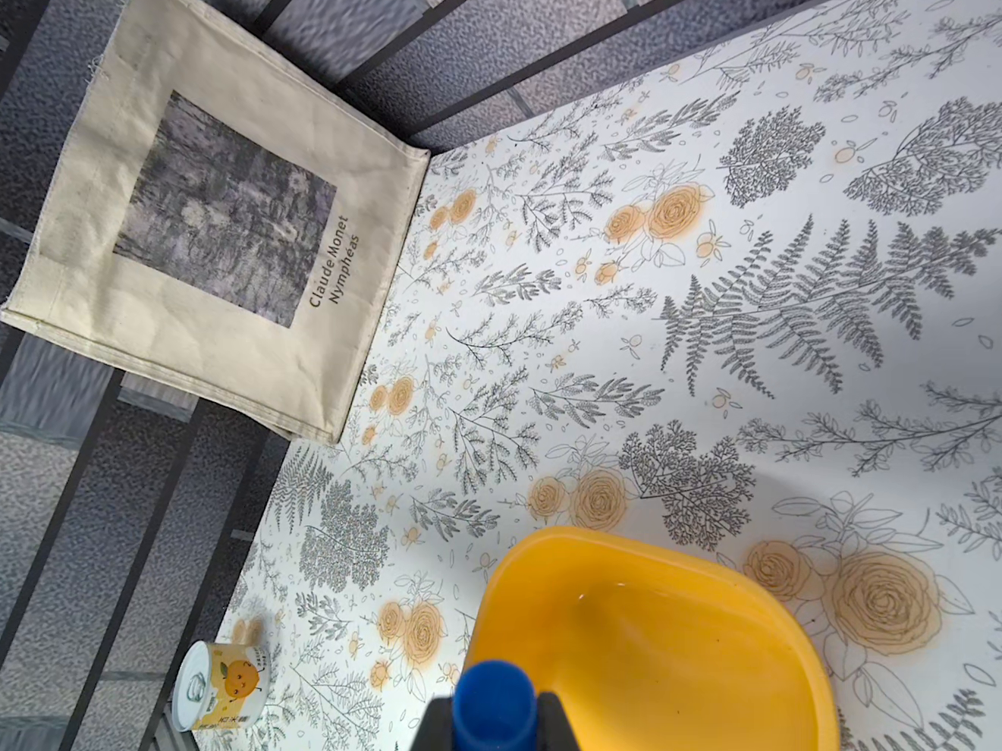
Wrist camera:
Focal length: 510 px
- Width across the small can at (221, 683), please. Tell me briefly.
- The small can at (221, 683) has a width of 9 centimetres.
